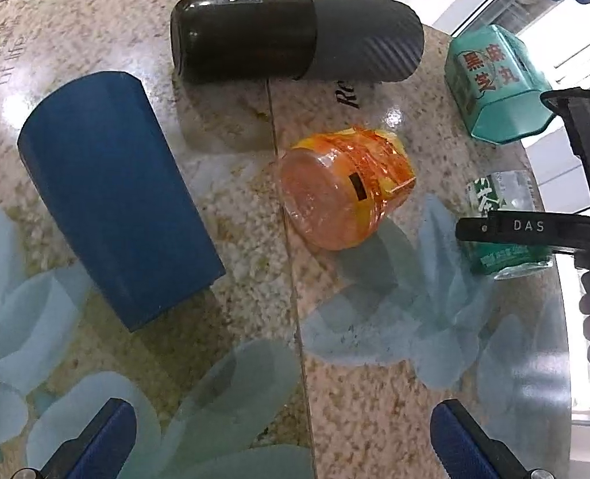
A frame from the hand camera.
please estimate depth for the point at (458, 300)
25.7 cm

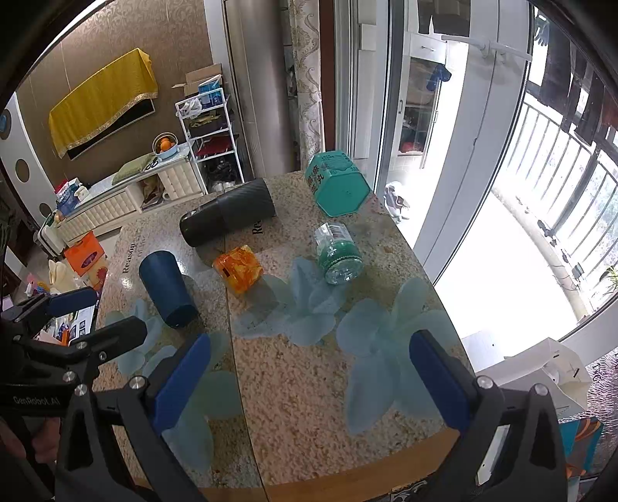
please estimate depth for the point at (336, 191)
41.4 cm

